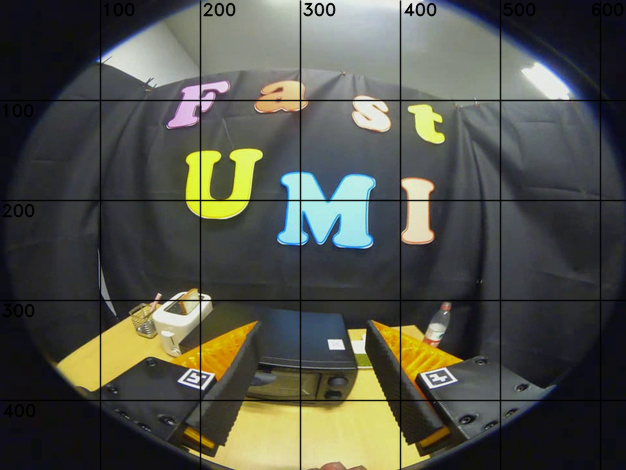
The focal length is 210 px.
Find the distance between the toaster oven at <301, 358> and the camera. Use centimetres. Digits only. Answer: 29.7
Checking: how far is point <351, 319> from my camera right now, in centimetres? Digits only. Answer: 76.9
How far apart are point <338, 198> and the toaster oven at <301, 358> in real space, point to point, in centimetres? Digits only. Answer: 59.7
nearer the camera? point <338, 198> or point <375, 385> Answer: point <375, 385>
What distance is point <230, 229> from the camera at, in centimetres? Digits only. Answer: 72.0
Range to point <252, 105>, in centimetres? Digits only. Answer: 69.0
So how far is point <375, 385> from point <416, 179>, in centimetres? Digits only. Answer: 85.0
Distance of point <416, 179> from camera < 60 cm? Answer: No
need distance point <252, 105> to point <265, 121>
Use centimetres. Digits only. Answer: 12.4
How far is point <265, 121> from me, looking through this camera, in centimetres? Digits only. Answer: 70.2
